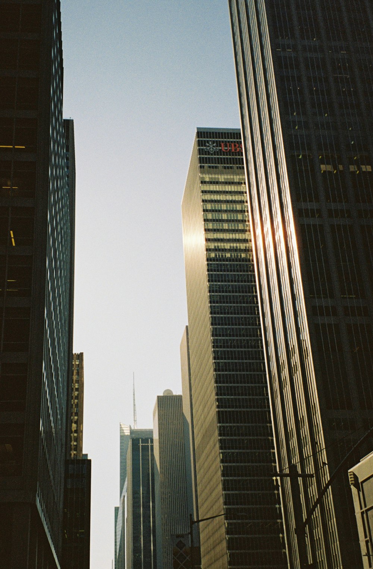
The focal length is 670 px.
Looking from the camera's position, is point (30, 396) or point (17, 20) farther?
point (17, 20)

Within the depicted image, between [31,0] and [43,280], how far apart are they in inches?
1391

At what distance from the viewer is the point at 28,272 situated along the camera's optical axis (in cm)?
6925

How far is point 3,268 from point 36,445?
60.5 feet

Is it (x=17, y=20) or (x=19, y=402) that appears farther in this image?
(x=17, y=20)

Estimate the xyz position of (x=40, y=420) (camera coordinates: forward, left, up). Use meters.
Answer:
(66.25, 14.47, -13.48)

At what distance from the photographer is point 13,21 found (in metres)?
78.7

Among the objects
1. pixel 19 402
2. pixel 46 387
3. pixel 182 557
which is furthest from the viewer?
pixel 46 387

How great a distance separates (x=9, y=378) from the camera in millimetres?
64562

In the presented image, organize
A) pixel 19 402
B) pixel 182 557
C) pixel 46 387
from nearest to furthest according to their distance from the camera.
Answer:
pixel 182 557 → pixel 19 402 → pixel 46 387

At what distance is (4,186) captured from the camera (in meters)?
72.6

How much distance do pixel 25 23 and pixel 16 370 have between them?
4165cm

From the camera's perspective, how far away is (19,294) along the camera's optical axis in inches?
2680

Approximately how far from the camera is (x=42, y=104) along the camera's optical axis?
76000 millimetres

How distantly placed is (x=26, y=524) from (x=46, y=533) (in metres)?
21.6

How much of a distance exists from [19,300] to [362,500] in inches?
1531

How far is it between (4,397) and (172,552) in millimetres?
39204

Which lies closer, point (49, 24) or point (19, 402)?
point (19, 402)

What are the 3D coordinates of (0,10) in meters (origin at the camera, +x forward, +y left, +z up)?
(77.88, 21.66, 31.92)

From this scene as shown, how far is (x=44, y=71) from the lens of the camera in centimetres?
7744

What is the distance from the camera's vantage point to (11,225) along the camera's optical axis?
70.9 m

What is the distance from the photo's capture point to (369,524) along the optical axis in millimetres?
44250

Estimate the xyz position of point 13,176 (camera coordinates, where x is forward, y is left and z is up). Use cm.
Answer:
(7312, 1896, 1186)
